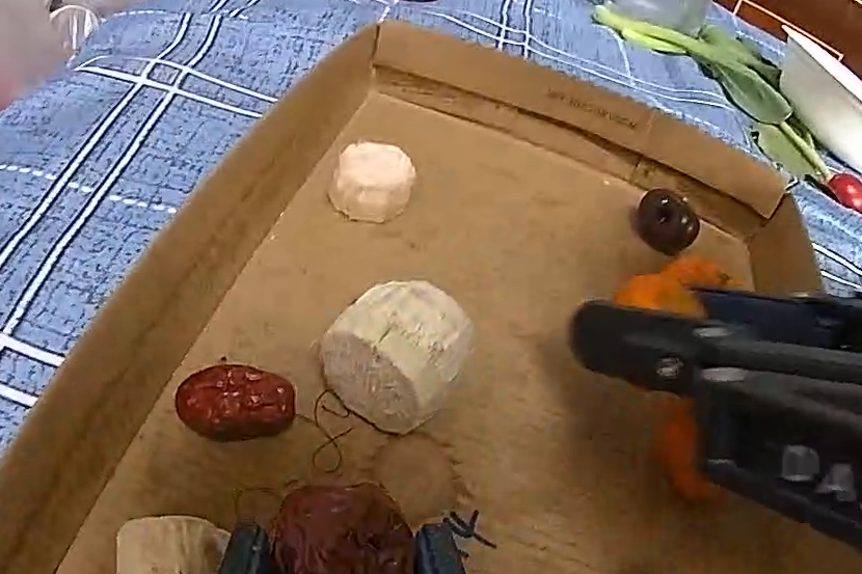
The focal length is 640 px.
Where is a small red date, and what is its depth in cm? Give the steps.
Pixel: (234, 401)
Opposite edges: (173, 402), (296, 402)
Size in the image = 296 − 173 = 123 px
True size ≈ 3.1 cm
Depth = focal length × true size / size in the image = 640 × 3.1 / 123 = 16.1 cm
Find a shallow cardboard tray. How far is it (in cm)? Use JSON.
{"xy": [157, 260], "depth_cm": 15.5}
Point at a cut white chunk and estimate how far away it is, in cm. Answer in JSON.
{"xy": [165, 565], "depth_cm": 11.9}
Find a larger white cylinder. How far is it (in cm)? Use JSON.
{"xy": [398, 355], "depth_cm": 14.8}
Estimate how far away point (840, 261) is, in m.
0.26
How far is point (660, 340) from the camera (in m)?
0.13
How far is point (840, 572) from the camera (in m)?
0.13
